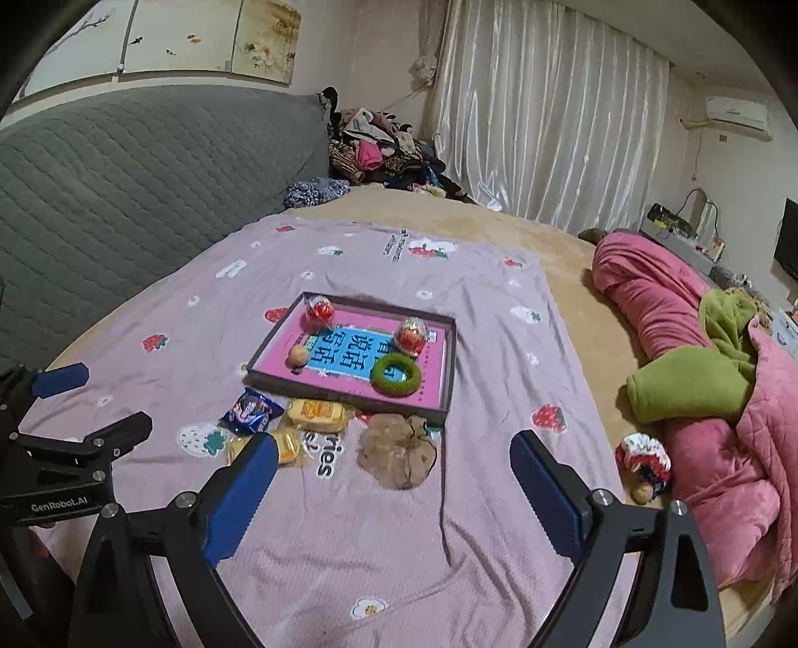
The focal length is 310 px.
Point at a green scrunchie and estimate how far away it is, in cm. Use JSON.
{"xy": [392, 388], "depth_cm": 43.8}
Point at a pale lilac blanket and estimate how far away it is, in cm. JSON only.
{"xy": [453, 561], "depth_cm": 26.1}
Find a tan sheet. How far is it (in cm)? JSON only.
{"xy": [605, 343], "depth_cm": 62.6}
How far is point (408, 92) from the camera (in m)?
1.955
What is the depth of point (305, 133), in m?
1.257
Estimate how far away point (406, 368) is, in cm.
48.5
